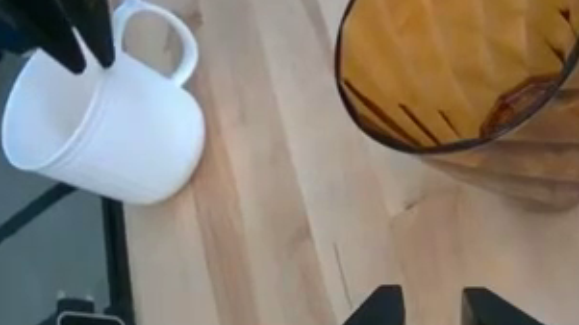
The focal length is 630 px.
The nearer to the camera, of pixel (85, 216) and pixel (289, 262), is pixel (289, 262).
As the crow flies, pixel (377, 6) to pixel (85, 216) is 184.3 cm.
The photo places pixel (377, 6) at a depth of 22.8 cm.
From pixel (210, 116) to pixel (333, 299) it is 16.6 cm.
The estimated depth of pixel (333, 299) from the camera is 32.4 cm.
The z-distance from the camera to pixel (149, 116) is 38.3 cm.
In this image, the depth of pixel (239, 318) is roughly 36.0 cm.
